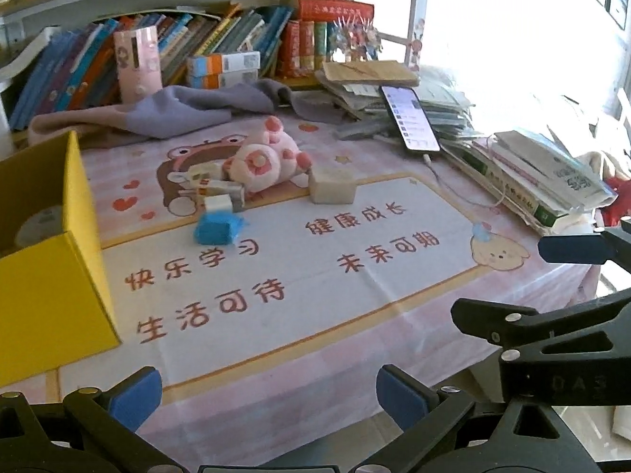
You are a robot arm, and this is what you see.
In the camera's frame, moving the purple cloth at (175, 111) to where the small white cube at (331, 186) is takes 233 mm to the right, 179 mm down and 135 mm back.
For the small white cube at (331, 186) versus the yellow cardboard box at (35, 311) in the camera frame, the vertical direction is up.
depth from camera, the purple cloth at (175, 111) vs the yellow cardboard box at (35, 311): farther
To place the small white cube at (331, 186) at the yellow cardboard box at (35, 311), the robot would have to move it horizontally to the left in the image.
